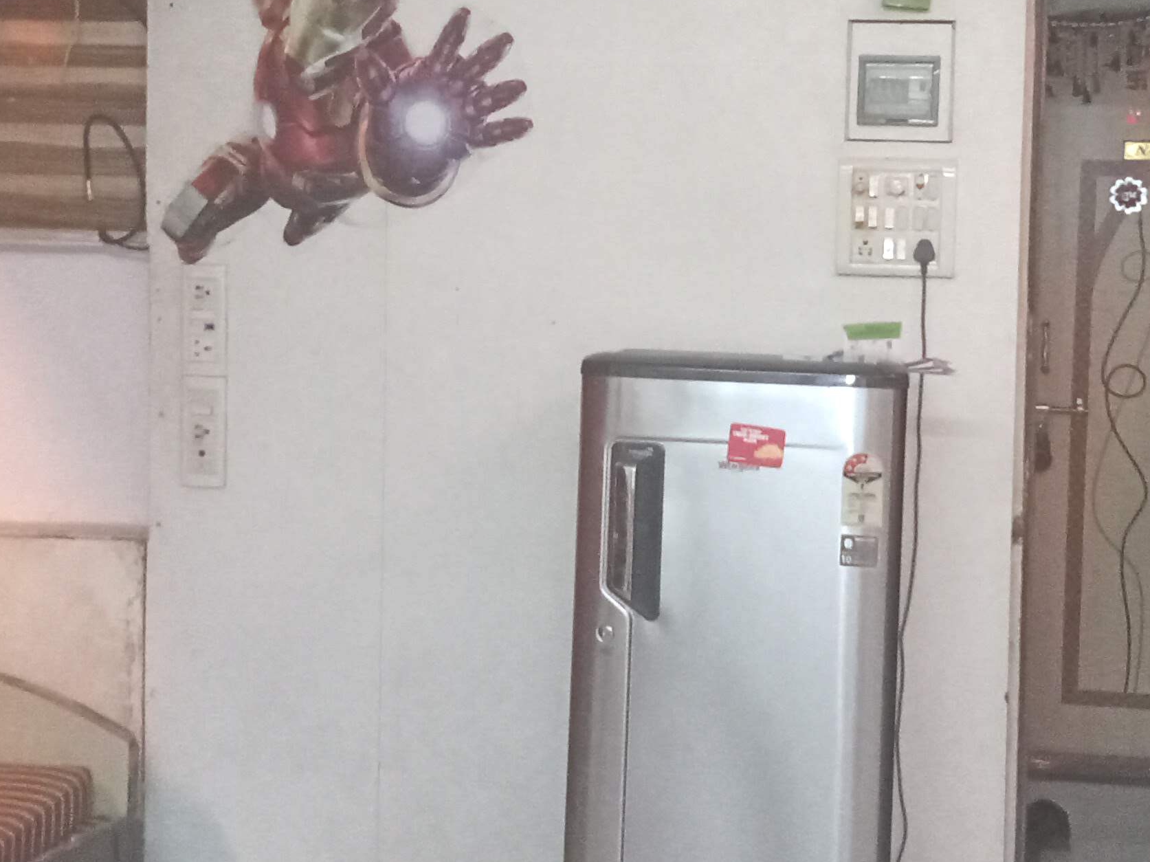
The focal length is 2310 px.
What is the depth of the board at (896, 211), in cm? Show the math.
Edges: (839, 218), (956, 218)
True size ≈ 22.4 cm
Size in the image = 956 − 839 = 117 px
Distance = focal length × true size / size in the image = 2310 × 22.4 / 117 = 442.3 cm
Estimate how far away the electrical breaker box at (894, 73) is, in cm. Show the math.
Edges: (900, 18), (900, 140)
True size ≈ 23.3 cm
Size in the image = 140 − 18 = 122 px
Distance = focal length × true size / size in the image = 2310 × 23.3 / 122 = 441.2 cm
